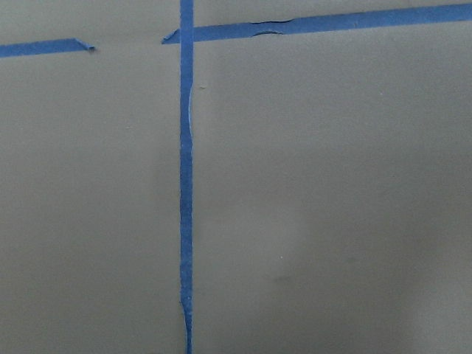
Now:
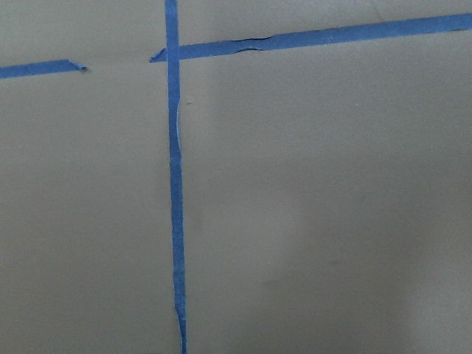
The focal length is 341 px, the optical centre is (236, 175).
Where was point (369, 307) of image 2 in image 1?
[386, 306]
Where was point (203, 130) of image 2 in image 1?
[216, 117]
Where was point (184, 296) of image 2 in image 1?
[191, 289]
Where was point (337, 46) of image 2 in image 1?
[362, 32]
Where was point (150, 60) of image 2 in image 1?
[162, 42]
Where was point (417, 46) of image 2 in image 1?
[447, 34]
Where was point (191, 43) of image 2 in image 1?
[206, 24]
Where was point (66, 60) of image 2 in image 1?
[73, 39]
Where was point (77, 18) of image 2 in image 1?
out of view
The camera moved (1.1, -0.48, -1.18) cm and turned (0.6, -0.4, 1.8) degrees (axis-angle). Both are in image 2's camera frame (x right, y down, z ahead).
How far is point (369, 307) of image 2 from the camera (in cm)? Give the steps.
In image 1: (386, 306)
Lens distortion: small
Corrected for the turn = (386, 306) rotated by (-0.6, 0.4, -1.8) degrees = (394, 306)
Parallax in x = 394 - 369 = 25 px
Pixels from centre = 394 - 236 = 158 px
Depth = (focal length · move right - pixels from centre · move ahead) / parallax = (341 · 1.1 - 158 · (-1.18)) / 25 = (375.1 - (-186.44)) / 25 = 561.54 / 25 = 22.5 cm
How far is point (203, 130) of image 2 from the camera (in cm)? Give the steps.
In image 1: (216, 117)
Lens distortion: small
Corrected for the turn = (216, 117) rotated by (-0.6, 0.4, -1.8) degrees = (217, 121)
Parallax in x = 217 - 203 = 14 px
Pixels from centre = 217 - 236 = -19 px
Depth = (focal length · move right - pixels from centre · move ahead) / parallax = (341 · 1.1 - (-19) · (-1.18)) / 14 = (375.1 - 22.42) / 14 = 352.68 / 14 = 25.2 cm
